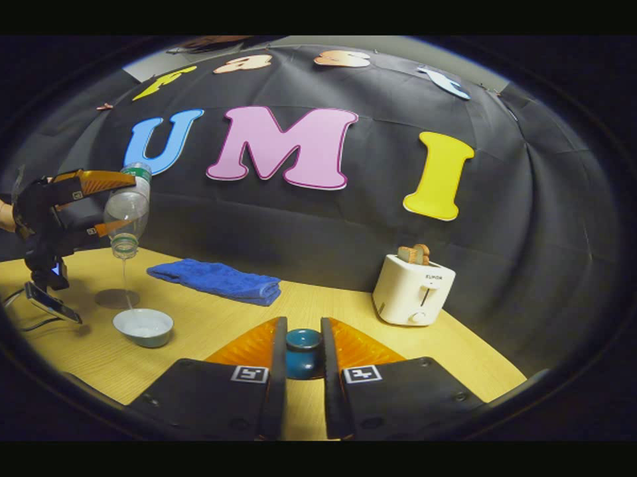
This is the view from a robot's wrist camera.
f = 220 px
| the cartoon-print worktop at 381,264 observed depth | Can't see any cartoon-print worktop. |
| the spot at pixel 336,335 / the spot at pixel 462,285 distance | 61.4 cm. |
| dist the spot at pixel 322,131 to the table at 196,331 | 60.8 cm. |
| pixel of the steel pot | Steel pot not found. |
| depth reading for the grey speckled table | Grey speckled table not visible. |
| teacup (x, y) | 144,326 |
| can see the folded blue towel | Yes. |
